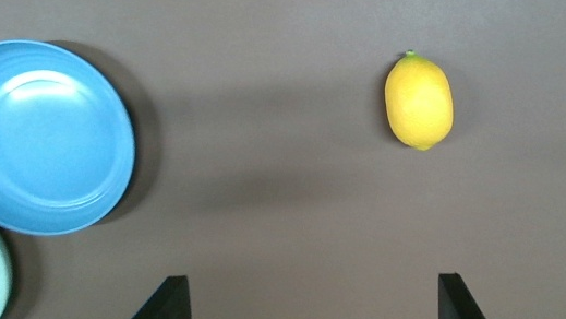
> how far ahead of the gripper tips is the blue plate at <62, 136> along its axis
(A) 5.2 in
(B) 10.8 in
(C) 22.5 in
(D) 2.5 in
(B)
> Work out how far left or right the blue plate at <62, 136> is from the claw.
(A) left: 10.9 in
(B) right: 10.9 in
(A)
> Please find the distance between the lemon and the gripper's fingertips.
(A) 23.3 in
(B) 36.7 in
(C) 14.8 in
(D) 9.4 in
(D)
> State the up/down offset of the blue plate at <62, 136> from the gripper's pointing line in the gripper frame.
up: 0.7 in
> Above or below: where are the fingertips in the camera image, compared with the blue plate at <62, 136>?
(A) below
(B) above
(A)
